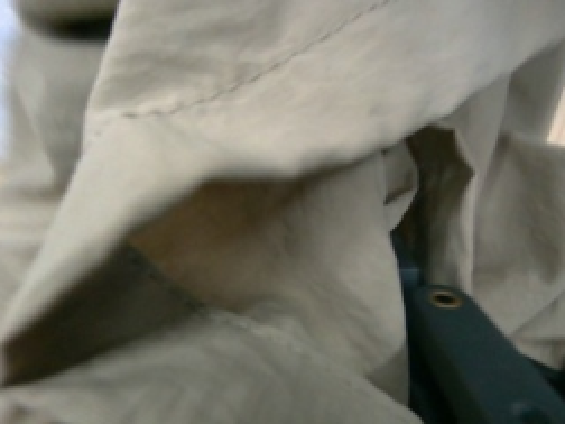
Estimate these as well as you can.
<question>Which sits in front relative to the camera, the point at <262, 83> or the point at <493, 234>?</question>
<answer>the point at <262, 83></answer>
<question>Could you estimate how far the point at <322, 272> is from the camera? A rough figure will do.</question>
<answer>about 3 inches</answer>
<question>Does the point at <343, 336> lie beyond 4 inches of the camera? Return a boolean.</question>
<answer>false</answer>
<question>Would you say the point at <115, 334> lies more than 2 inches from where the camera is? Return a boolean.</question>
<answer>true</answer>
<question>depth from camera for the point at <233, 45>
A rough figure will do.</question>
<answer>about 3 inches</answer>
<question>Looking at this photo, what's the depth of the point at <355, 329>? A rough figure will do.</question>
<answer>about 3 inches</answer>
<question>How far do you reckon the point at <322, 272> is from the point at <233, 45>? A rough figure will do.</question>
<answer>about 2 inches</answer>
